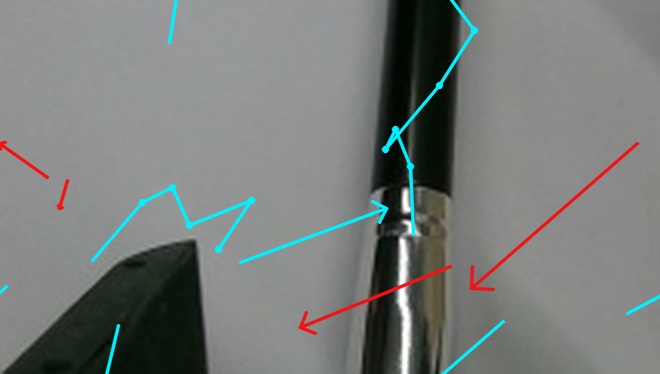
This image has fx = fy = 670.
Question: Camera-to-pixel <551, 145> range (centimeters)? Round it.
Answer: 15

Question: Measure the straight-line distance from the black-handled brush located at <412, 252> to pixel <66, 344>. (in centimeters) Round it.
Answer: 7

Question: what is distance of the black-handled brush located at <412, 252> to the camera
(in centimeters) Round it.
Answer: 13

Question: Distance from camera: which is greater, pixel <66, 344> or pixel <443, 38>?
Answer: pixel <443, 38>

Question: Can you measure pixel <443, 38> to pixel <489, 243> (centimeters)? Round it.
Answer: 5

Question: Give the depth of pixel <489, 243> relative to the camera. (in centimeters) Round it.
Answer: 14

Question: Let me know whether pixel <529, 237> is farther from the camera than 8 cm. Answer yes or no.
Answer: Yes.

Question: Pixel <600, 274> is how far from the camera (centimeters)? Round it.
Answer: 14

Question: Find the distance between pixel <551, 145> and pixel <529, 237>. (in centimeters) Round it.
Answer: 2

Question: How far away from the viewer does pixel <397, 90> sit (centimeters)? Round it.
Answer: 14

